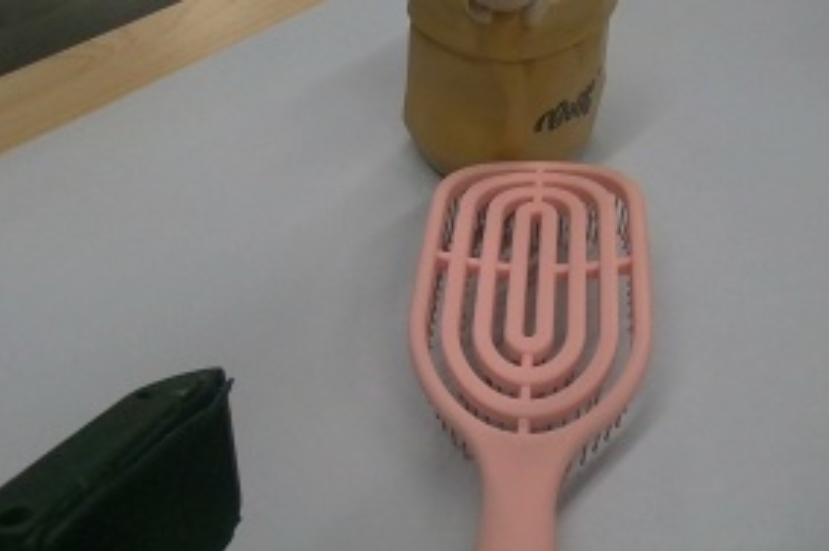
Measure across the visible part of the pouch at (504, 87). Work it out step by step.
Actual span ≈ 7.8 cm
Endpoints: (405, 87), (601, 87)
Span in pixels = 601 − 405 = 196 px
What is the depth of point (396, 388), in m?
0.218
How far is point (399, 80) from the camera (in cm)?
31.3
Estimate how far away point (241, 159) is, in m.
0.280
